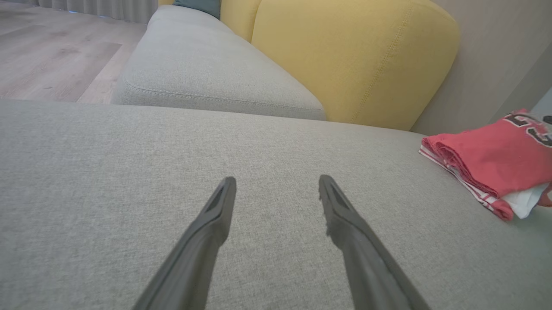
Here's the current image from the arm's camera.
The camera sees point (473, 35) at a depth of 23 inches.
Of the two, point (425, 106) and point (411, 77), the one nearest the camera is point (411, 77).
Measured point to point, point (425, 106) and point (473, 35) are 9 inches apart.
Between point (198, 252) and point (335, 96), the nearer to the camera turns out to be point (198, 252).
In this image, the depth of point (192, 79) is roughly 19 inches.
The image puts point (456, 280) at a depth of 7 inches.
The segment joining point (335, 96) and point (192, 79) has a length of 17 inches.
